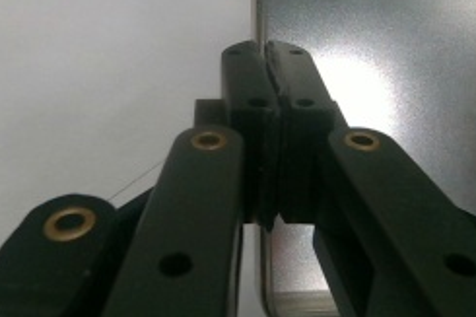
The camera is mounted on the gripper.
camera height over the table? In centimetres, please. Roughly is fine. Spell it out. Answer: eighteen centimetres
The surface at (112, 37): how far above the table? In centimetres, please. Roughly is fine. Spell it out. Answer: zero centimetres
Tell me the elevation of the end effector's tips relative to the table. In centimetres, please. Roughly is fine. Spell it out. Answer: ten centimetres
